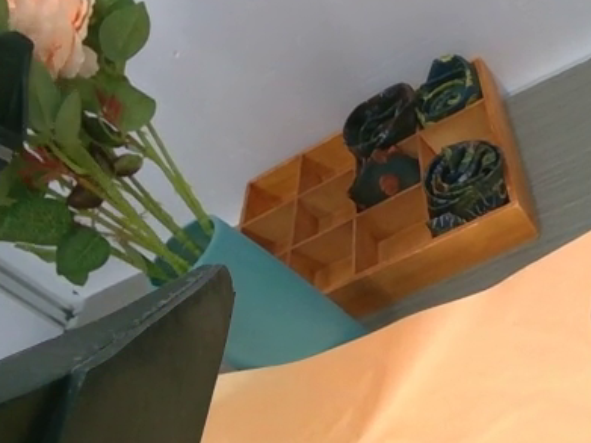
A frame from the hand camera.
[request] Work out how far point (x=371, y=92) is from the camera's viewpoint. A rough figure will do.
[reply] 779 mm
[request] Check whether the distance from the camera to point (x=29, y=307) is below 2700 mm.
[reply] yes
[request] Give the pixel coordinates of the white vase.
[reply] I can't find the white vase in this picture.
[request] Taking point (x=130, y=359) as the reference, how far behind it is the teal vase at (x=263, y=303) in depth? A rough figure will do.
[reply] 385 mm
